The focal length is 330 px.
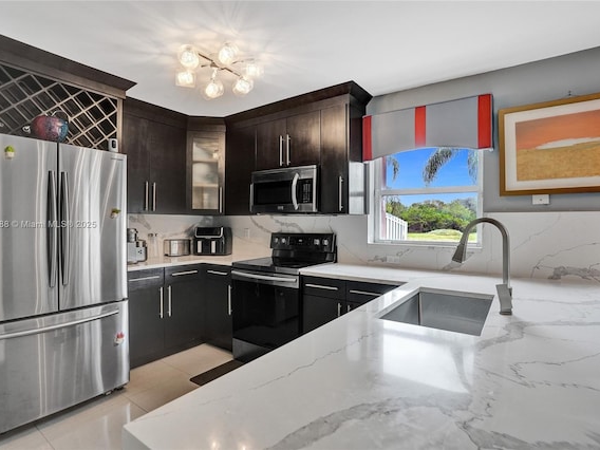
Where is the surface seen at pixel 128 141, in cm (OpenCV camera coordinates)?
(-153, -75, 295)

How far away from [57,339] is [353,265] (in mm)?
2152

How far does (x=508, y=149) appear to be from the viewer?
2.32m

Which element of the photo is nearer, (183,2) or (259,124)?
(183,2)

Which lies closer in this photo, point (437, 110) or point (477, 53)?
point (477, 53)

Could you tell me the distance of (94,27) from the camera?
71.6 inches

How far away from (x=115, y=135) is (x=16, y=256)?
1.26m

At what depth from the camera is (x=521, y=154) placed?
7.48 feet

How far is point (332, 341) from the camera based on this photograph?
39.5 inches

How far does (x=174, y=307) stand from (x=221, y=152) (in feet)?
5.32

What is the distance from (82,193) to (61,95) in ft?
3.05

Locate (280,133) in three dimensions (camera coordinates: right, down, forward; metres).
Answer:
(-0.18, -0.84, 3.04)

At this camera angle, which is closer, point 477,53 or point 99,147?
point 477,53

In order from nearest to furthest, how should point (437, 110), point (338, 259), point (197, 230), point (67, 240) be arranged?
point (67, 240), point (437, 110), point (338, 259), point (197, 230)

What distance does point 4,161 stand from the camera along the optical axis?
1.83 m

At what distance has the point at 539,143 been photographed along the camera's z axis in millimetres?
2220

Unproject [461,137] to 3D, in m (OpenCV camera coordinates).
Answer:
(1.17, -0.63, 2.42)

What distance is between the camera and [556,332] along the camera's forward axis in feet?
3.70

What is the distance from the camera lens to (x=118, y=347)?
92.4 inches

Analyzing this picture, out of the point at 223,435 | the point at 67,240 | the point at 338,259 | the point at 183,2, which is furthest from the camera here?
the point at 338,259

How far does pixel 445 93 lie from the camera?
101 inches

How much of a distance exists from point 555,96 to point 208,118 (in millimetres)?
2920

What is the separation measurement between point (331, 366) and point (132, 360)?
2.53 m
